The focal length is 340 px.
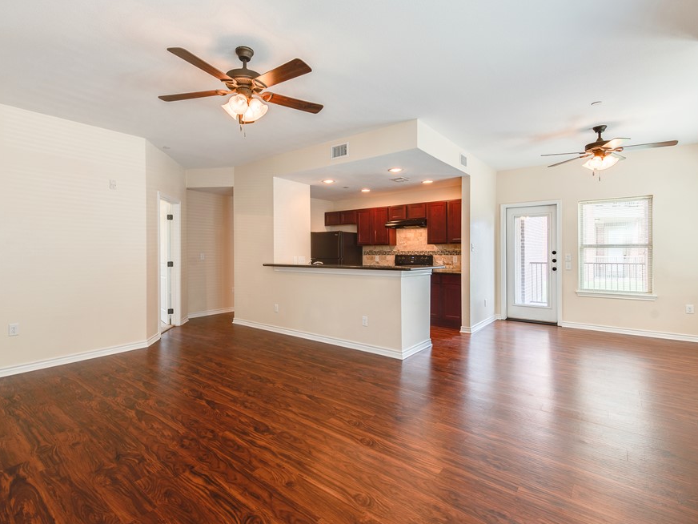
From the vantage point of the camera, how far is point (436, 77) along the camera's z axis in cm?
288

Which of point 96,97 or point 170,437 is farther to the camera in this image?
point 96,97

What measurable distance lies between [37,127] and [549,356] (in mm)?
6265

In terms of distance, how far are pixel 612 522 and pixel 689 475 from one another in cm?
77

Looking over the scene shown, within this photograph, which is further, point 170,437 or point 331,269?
point 331,269

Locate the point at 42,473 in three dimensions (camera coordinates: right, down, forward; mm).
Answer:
(-1738, 1193, 1850)

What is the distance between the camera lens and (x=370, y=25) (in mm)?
2171

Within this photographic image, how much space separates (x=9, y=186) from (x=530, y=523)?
16.2ft

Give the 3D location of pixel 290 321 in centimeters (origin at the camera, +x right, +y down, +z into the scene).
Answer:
(-90, 88, 512)

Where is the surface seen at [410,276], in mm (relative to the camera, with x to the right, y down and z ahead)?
(726, 172, 4292)

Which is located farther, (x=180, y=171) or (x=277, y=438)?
(x=180, y=171)

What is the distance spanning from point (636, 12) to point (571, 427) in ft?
8.90

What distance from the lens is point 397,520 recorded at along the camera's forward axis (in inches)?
65.0

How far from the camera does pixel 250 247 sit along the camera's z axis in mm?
5576

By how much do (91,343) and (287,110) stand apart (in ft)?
11.5

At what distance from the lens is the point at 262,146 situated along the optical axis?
15.2 feet

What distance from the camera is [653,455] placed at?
2286 millimetres

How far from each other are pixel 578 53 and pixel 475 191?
299 centimetres

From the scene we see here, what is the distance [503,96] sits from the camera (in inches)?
129

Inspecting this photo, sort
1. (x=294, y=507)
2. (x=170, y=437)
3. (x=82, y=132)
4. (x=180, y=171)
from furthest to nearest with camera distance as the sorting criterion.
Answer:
(x=180, y=171) > (x=82, y=132) > (x=170, y=437) > (x=294, y=507)

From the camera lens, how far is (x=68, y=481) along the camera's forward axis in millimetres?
1803

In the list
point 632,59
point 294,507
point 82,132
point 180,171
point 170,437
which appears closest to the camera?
point 294,507

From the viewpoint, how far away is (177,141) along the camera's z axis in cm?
429
